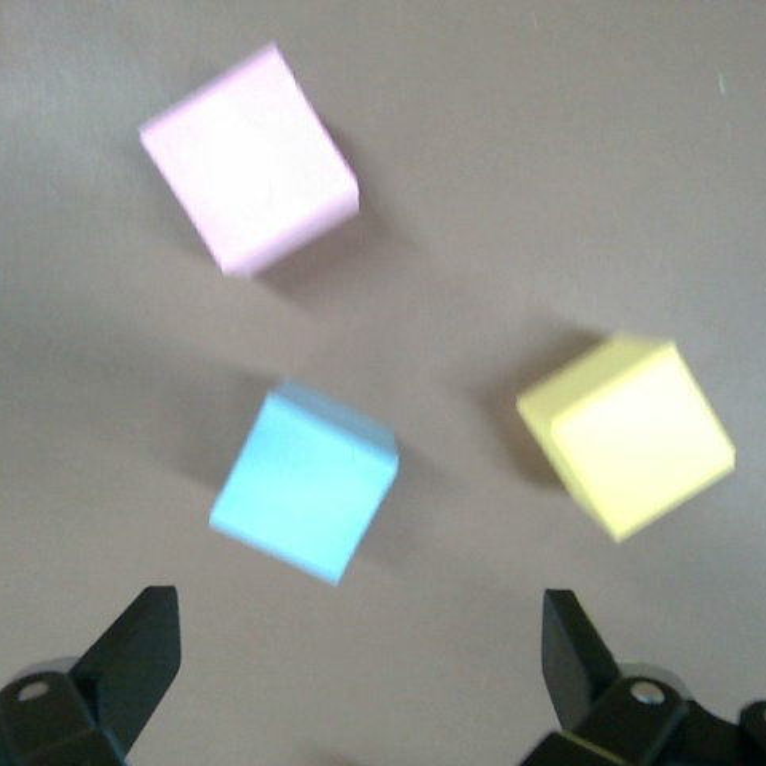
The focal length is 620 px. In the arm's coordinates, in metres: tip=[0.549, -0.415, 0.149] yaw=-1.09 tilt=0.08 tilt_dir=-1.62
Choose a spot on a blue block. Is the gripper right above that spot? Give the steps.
Blue block: pixel (315, 471)
Going straight down, the gripper lands at: (359, 511)
Error right in the image ≈ -0.018 m
Error up in the image ≈ 0.018 m
Image right, in the arm's axes = (cos(yaw), sin(yaw)) = (cos(-1.09), sin(-1.09)) = (0.462, -0.887)
Image up, in the arm's axes = (-sin(yaw), cos(yaw)) = (0.887, 0.462)
Move = error right × image right + error up × image up = -0.018 × (0.462, -0.887) + 0.018 × (0.887, 0.462) = (0.008, 0.024) m
Goal = tip + move = (0.549, -0.415) + (0.008, 0.024) = (0.557, -0.391) m
Distance to move = √(0.008² + 0.024²) = 0.025 m
Lined up (within 0.02 m)? 0.025 ≥ 0.02, so no
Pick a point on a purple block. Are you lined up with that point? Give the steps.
Purple block: pixel (251, 163)
Going straight down, the gripper lands at: (359, 511)
Error right in the image ≈ -0.037 m
Error up in the image ≈ 0.140 m
Image right, in the arm's axes = (cos(yaw), sin(yaw)) = (cos(-1.09), sin(-1.09)) = (0.462, -0.887)
Image up, in the arm's axes = (-sin(yaw), cos(yaw)) = (0.887, 0.462)
Move = error right × image right + error up × image up = -0.037 × (0.462, -0.887) + 0.140 × (0.887, 0.462) = (0.107, 0.097) m
Goal = tip + move = (0.549, -0.415) + (0.107, 0.097) = (0.656, -0.318) m
Distance to move = √(0.107² + 0.097²) = 0.144 m
Lined up (within 0.02 m)? 0.144 ≥ 0.02, so no
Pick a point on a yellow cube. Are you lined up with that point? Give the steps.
Yellow cube: pixel (623, 422)
Going straight down, the gripper lands at: (359, 511)
Error right in the image ≈ 0.112 m
Error up in the image ≈ 0.034 m
Image right, in the arm's axes = (cos(yaw), sin(yaw)) = (cos(-1.09), sin(-1.09)) = (0.462, -0.887)
Image up, in the arm's axes = (-sin(yaw), cos(yaw)) = (0.887, 0.462)
Move = error right × image right + error up × image up = 0.112 × (0.462, -0.887) + 0.034 × (0.887, 0.462) = (0.082, -0.084) m
Goal = tip + move = (0.549, -0.415) + (0.082, -0.084) = (0.631, -0.499) m
Distance to move = √(0.082² + (-0.084)²) = 0.117 m
Lined up (within 0.02 m)? 0.117 ≥ 0.02, so no
